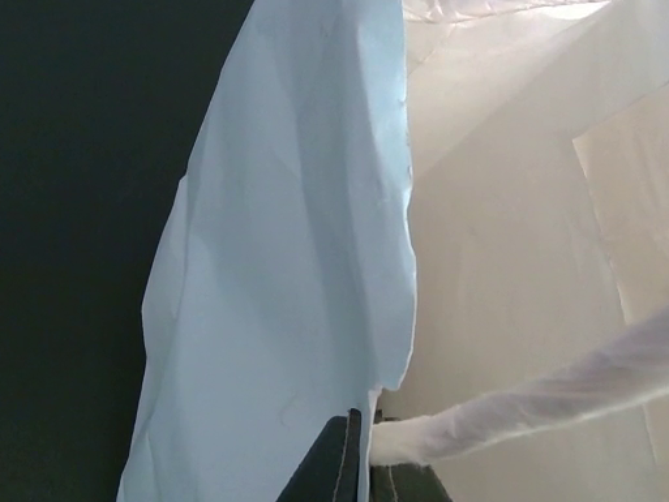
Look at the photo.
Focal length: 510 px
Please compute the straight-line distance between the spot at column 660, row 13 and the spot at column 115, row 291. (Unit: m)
About 0.306 metres.

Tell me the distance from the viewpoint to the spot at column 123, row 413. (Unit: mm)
289 millimetres from the camera.

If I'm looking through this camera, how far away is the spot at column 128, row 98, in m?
0.367 metres from the camera.

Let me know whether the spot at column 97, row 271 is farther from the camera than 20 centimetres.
yes

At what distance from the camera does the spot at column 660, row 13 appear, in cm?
Roughly 18.8 centimetres.

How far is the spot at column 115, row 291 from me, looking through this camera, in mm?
Looks like 313 millimetres.

